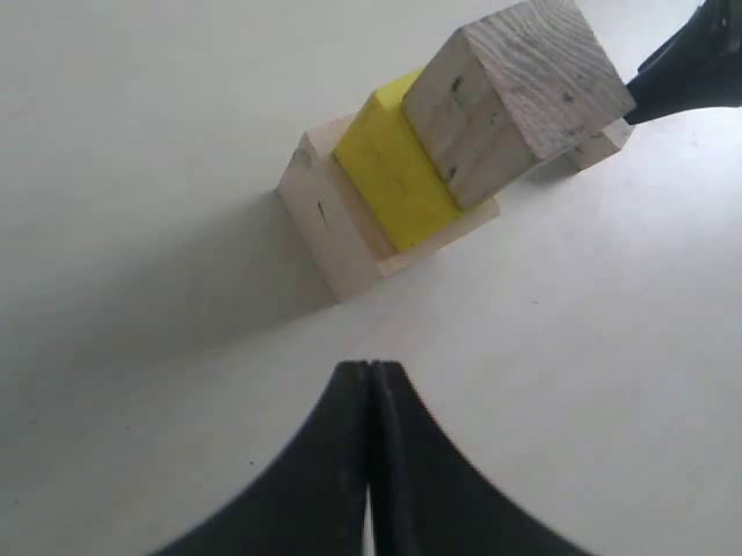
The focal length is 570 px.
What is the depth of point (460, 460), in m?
0.08
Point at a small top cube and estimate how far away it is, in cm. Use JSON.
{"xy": [524, 83], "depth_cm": 17.6}
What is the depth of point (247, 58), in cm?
36.0
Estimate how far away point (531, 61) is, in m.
0.18
